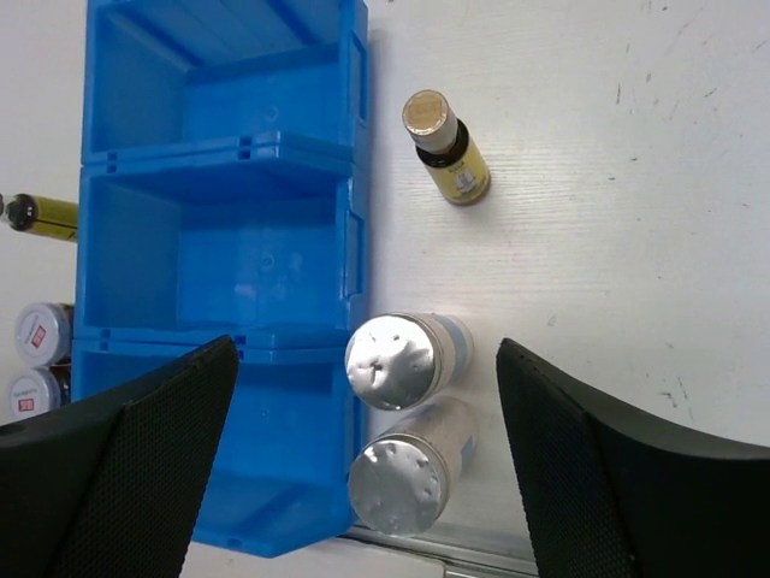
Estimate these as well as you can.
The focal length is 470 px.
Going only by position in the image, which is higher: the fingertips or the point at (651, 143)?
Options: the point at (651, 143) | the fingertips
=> the point at (651, 143)
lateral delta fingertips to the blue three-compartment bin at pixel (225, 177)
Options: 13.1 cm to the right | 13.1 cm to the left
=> 13.1 cm to the left
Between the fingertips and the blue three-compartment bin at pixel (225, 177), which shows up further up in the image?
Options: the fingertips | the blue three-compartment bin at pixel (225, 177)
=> the blue three-compartment bin at pixel (225, 177)
